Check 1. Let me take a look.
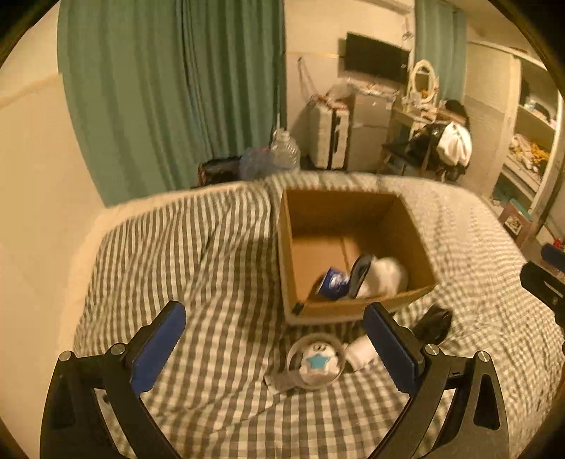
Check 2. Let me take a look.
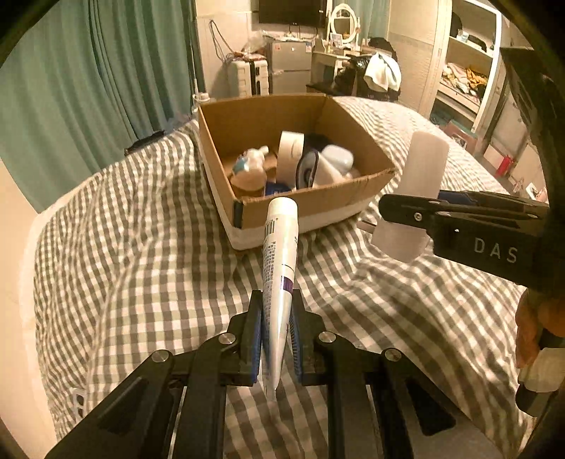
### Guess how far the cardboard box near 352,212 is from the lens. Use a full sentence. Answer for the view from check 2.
The picture puts the cardboard box near 352,212 at a depth of 0.289 meters.

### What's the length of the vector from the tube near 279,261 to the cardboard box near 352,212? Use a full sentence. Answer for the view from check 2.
The Euclidean distance from the tube near 279,261 to the cardboard box near 352,212 measures 0.218 meters.

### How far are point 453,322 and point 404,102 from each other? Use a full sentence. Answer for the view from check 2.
The Euclidean distance from point 453,322 to point 404,102 measures 2.968 meters.

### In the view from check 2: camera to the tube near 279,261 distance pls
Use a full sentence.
From the lens, the tube near 279,261 is about 0.106 meters away.

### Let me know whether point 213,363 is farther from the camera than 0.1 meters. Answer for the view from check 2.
no

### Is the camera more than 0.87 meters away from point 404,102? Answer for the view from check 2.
yes

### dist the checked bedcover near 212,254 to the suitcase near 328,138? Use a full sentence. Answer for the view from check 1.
The 3D distance between the checked bedcover near 212,254 and the suitcase near 328,138 comes to 1.693 meters.

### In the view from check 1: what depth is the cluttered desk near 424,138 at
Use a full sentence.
The distance between the lens and the cluttered desk near 424,138 is 1.167 meters.

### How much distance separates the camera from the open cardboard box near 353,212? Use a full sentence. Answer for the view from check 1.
The distance between the lens and the open cardboard box near 353,212 is 0.379 meters.

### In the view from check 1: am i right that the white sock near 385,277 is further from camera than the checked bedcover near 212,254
no

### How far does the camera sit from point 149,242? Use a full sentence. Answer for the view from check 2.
The estimated depth of point 149,242 from the camera is 0.238 meters.

